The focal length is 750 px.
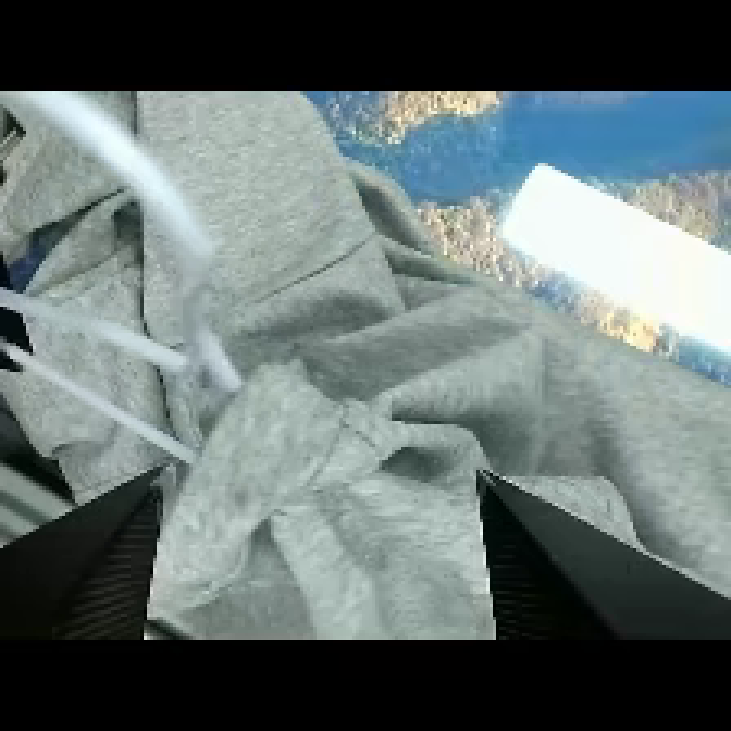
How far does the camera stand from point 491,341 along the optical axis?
416mm

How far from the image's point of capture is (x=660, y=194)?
47.5 centimetres

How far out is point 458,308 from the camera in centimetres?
42.7

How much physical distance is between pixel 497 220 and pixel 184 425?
0.247 meters

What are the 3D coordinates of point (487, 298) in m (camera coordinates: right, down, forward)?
(0.099, -0.062, 0.435)

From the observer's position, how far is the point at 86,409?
17.41 inches

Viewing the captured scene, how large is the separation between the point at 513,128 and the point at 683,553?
0.952ft

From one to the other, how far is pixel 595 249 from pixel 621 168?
0.056 metres

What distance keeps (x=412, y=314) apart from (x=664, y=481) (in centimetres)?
17.1

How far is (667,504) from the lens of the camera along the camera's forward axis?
421 mm

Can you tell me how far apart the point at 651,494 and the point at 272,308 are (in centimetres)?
24.1

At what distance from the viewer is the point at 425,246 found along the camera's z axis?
48.8 cm

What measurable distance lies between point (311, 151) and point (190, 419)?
179 millimetres

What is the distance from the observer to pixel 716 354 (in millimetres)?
471

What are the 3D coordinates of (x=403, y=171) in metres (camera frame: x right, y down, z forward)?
(0.058, -0.160, 0.509)

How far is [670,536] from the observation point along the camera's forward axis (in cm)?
41.7

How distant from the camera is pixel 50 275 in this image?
18.15 inches

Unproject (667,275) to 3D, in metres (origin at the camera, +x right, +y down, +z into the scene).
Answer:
(0.223, -0.083, 0.478)
